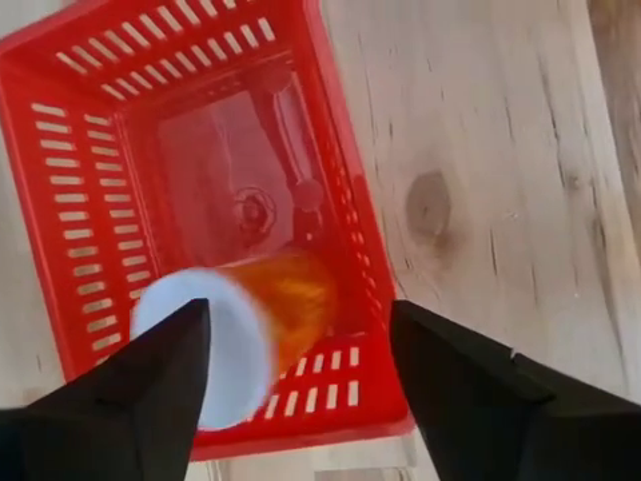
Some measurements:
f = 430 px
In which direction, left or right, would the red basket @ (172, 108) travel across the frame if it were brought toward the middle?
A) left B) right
B) right

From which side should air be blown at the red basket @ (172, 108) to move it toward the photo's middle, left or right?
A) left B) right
A) left

